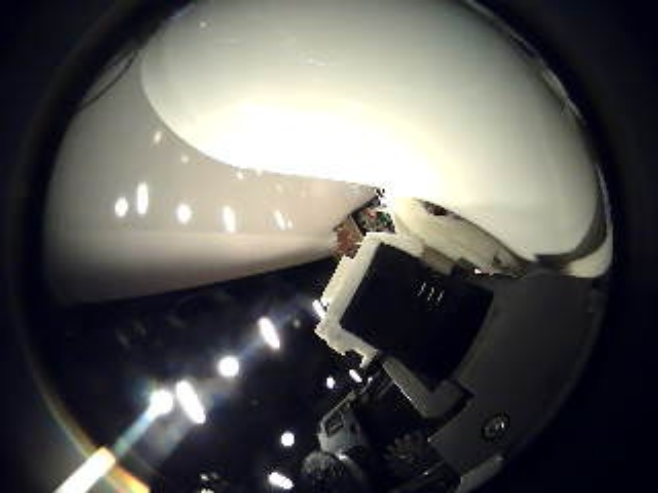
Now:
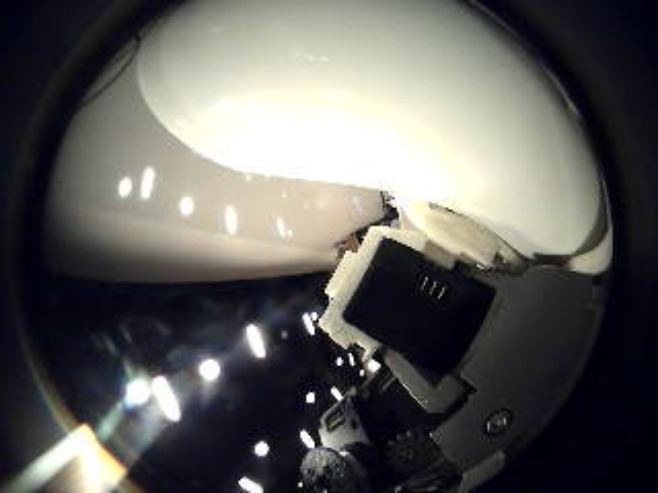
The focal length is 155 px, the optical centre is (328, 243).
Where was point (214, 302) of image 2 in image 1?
[225, 302]
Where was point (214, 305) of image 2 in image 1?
[225, 304]
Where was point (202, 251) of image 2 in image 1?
[205, 254]
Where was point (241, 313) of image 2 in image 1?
[252, 309]
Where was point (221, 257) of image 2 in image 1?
[224, 257]
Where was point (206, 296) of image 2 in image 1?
[216, 298]
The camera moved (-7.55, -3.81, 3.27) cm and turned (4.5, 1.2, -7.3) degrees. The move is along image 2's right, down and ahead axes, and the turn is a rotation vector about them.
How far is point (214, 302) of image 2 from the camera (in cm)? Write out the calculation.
Match in image 1: (225, 302)
Lens distortion: too large to triangulate
Estimated depth ≈ 262.9 cm
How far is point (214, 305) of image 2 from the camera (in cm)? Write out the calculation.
Match in image 1: (225, 304)
Lens distortion: too large to triangulate
Estimated depth ≈ 261.2 cm
